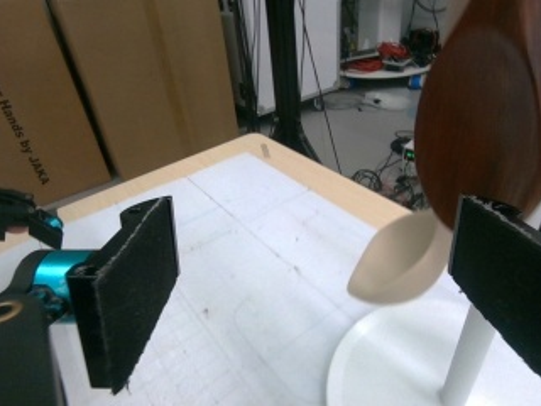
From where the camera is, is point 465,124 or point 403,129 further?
point 403,129

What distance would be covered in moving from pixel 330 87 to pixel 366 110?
0.315m

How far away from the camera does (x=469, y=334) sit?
0.815 ft

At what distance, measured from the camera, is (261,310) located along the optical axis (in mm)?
409

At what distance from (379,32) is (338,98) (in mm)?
675

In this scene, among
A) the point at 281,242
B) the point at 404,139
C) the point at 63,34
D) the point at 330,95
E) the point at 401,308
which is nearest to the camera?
the point at 401,308

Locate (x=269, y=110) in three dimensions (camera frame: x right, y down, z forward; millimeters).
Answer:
(-5, -583, 2326)

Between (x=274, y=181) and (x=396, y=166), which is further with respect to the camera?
(x=396, y=166)

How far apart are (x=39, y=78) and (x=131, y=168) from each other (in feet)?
1.861

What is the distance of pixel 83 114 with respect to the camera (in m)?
1.802

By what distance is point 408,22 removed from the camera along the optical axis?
323.6 cm

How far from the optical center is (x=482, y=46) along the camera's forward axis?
135 mm

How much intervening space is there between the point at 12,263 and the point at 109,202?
0.173m

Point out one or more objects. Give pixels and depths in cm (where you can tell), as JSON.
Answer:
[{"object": "dark spoon", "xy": [487, 109], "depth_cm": 14.2}, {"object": "pale spoon", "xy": [399, 269]}]

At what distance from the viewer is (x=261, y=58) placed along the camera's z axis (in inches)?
83.27

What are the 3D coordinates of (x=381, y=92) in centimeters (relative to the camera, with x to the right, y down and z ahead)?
(84.1, -84.2, 277.3)

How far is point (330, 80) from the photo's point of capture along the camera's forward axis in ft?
8.558

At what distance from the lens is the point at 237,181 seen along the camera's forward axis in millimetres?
642
